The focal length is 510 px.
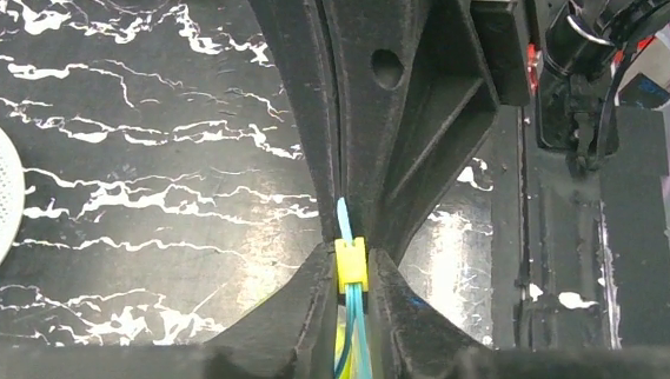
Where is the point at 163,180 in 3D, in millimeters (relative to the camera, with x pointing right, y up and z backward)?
(-139, 7, -422)

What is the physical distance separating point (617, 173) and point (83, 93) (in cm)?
46.8

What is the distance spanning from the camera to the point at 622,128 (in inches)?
17.38

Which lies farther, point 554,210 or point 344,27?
point 554,210

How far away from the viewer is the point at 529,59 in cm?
14.7

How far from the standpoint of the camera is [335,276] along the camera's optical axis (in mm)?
127

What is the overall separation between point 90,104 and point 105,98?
13 mm

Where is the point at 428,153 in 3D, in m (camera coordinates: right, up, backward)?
(0.027, 0.010, -0.148)

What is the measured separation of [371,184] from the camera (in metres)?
0.134

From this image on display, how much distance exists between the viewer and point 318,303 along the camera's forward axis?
0.099 meters

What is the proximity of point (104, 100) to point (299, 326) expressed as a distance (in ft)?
1.377

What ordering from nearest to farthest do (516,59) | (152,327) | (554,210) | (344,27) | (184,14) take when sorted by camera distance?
(344,27) < (516,59) < (152,327) < (554,210) < (184,14)

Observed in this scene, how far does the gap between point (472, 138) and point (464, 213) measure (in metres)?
0.261

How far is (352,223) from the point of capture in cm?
14.2

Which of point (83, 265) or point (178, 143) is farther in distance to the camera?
point (178, 143)

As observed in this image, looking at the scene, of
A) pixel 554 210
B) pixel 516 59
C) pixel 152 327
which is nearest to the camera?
pixel 516 59

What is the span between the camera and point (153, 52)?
464 mm

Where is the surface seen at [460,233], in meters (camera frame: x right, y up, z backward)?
(0.103, -0.036, -0.410)

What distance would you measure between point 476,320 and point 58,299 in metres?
0.318

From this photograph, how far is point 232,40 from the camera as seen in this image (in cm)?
46.9

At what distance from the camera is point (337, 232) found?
14.4 cm

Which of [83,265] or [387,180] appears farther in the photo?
[83,265]

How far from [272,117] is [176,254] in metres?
0.139
